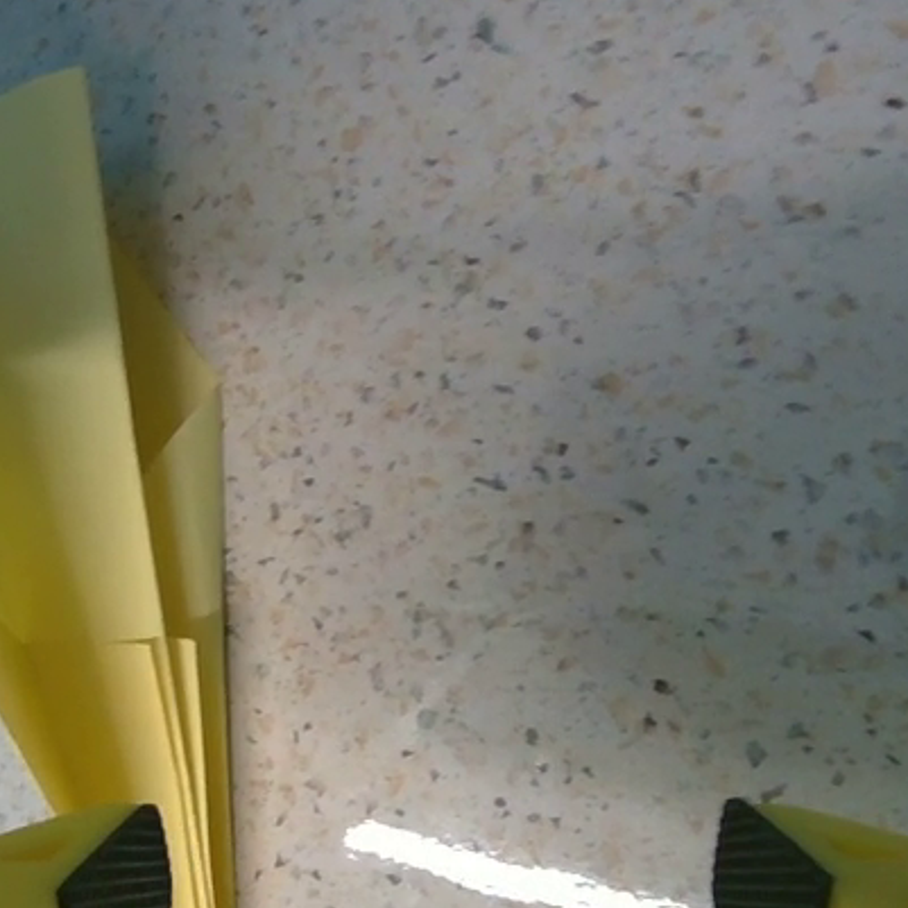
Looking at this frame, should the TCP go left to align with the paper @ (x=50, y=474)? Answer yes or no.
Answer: yes
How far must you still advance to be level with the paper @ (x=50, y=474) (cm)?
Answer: 8.3 centimeters
